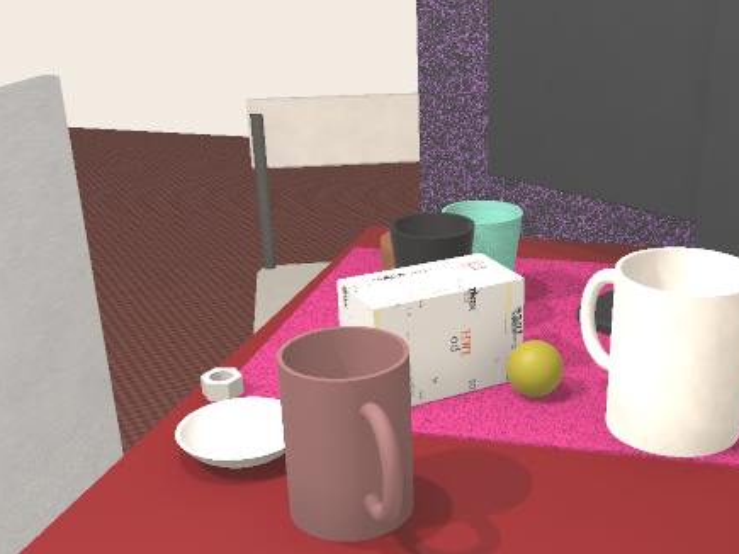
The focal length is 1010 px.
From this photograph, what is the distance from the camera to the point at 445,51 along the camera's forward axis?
1240 millimetres

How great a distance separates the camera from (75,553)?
55.8cm

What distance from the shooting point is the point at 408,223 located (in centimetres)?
80.6

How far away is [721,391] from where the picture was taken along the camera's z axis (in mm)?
601

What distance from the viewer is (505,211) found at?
864mm

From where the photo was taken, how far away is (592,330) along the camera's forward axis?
68.9 cm

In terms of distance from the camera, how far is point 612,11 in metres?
0.810
